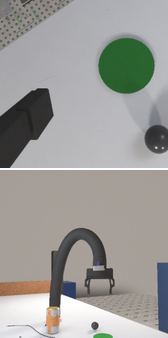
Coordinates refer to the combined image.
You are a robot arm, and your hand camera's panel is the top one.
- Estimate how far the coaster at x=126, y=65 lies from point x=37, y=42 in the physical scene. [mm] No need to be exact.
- about 154 mm
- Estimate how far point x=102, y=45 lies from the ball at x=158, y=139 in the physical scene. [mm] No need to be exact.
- about 167 mm
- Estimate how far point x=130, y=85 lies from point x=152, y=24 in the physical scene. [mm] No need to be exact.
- about 106 mm
